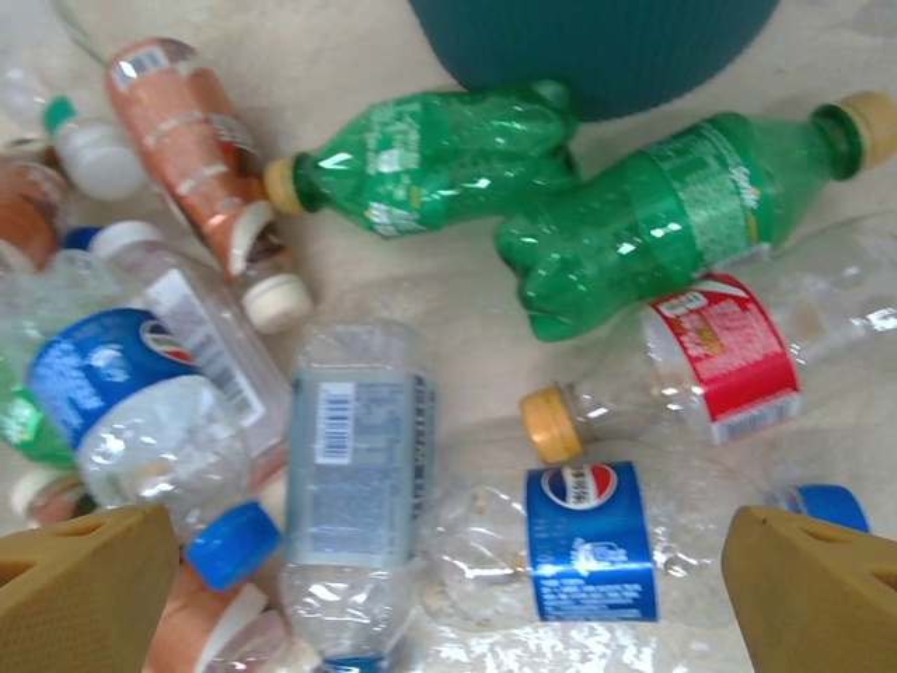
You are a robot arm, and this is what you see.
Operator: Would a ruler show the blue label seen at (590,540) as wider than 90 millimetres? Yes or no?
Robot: No
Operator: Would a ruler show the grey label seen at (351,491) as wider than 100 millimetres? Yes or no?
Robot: No
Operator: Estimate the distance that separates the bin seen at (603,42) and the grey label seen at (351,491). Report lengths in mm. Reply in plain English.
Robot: Straight-line distance, the bin to the grey label seen at (351,491): 207 millimetres.
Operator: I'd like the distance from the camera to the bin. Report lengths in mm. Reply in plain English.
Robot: The distance between the lens and the bin is 224 millimetres.
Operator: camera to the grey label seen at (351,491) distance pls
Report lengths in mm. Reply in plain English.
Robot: Measured from the camera, the grey label seen at (351,491) is 215 millimetres away.
